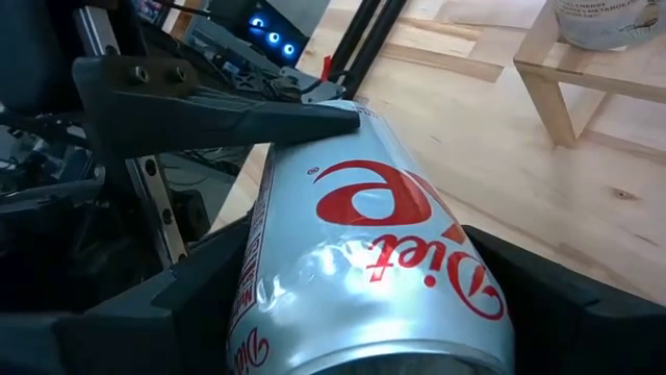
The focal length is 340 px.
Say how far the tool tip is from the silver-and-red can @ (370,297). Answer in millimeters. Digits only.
48
